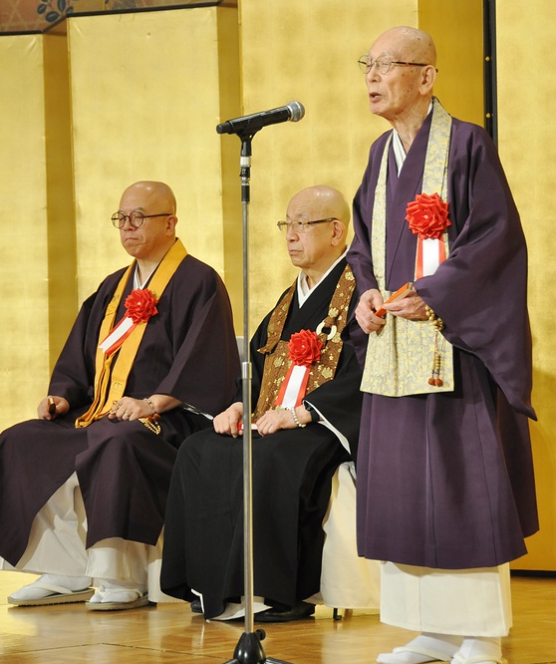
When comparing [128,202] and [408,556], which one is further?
[128,202]

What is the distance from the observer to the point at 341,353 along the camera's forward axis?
9008 mm

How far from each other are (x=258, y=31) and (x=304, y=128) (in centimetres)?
51

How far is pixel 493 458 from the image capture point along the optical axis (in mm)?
6715

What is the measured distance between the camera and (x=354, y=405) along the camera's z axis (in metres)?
8.62

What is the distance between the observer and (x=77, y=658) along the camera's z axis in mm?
7148

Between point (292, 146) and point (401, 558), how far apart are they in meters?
4.56

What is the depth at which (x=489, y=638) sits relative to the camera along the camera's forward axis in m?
6.74

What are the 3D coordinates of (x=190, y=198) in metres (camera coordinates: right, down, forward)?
(-0.44, -0.68, 12.35)

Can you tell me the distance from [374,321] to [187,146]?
5429 mm

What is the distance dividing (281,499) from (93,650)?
1.32m

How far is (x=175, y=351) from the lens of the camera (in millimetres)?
10257

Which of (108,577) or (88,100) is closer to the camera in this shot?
(108,577)

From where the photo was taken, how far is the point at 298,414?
873 cm

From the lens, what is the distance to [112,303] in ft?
35.6

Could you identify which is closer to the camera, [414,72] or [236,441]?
[414,72]

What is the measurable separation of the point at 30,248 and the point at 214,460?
4532 millimetres

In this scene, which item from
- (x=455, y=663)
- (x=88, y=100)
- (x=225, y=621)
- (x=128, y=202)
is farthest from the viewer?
(x=88, y=100)

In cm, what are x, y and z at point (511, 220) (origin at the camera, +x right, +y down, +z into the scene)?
(67, -32, 694)

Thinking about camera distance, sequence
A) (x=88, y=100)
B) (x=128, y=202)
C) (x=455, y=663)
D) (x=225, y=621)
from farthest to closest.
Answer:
(x=88, y=100)
(x=128, y=202)
(x=225, y=621)
(x=455, y=663)

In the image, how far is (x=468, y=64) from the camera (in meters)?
11.0

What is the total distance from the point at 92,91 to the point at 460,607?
624 centimetres

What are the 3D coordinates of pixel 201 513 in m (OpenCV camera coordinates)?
(-0.28, 0.66, 8.79)
